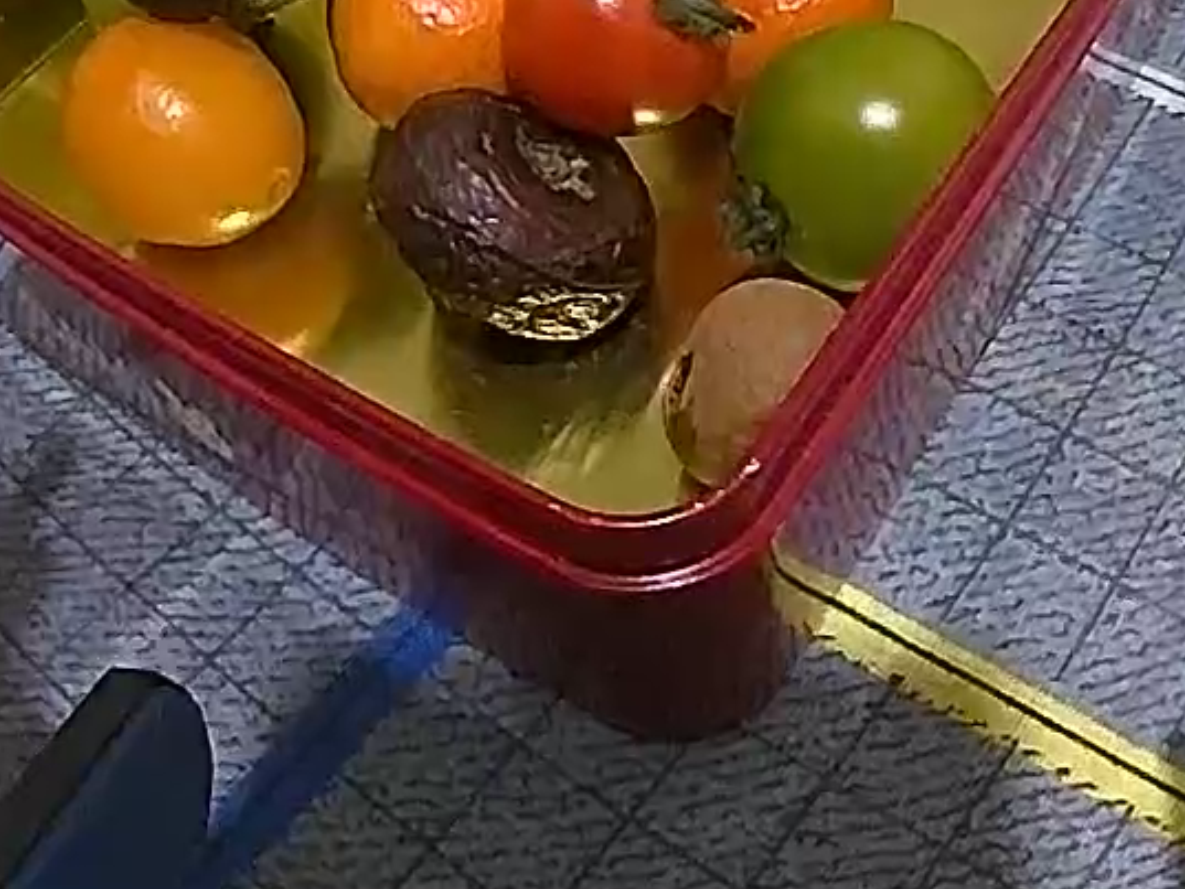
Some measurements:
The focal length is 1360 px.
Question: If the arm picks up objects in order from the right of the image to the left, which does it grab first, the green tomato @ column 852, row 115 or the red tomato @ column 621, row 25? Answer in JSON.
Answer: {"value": "the green tomato"}

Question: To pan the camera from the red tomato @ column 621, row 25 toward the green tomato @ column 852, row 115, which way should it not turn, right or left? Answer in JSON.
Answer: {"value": "left"}

